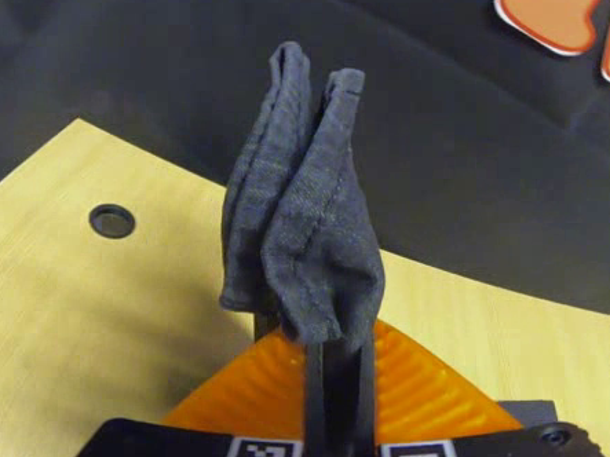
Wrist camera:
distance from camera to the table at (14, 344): 34.2 centimeters.
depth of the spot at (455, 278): 70.5 centimeters.
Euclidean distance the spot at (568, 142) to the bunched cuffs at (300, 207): 51.0 centimeters.
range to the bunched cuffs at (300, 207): 14.5 centimeters.
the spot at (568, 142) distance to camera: 50.0 centimeters.
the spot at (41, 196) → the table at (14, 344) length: 22.8 centimeters.
